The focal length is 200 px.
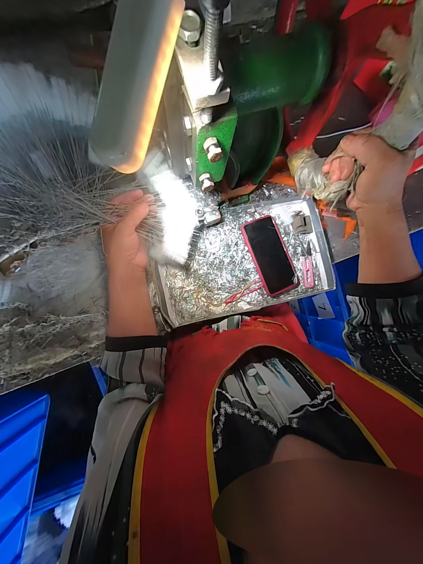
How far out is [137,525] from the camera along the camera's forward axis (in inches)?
5.50

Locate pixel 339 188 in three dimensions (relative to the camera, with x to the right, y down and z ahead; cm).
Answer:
(16.0, -11.7, 25.4)

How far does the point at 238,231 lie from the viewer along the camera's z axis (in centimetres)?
42.6

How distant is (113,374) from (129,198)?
26.1cm

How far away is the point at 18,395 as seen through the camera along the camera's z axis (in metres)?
0.558

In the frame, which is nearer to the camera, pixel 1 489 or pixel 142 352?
pixel 142 352

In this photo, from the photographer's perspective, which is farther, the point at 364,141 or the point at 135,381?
the point at 135,381

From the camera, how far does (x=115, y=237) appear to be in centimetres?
28.8

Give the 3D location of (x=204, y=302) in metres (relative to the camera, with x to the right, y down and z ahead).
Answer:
(-0.014, 0.042, 0.427)

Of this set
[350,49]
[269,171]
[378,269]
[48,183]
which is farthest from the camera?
[269,171]

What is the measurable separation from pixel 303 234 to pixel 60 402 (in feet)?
2.887

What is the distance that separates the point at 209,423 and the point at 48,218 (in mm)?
446

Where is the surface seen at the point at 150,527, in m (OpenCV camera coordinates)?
(-0.042, 0.169, 0.141)

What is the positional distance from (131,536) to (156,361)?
19.8 centimetres

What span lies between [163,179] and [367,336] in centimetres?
39.5

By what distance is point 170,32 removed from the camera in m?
0.098

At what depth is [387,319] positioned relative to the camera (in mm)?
284

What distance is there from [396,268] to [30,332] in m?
0.601

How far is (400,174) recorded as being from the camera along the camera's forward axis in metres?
0.214

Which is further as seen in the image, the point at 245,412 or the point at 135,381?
the point at 135,381

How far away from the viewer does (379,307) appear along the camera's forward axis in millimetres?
289

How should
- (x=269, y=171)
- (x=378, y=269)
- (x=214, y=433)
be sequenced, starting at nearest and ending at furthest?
(x=214, y=433)
(x=378, y=269)
(x=269, y=171)

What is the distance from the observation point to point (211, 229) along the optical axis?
41.8 cm
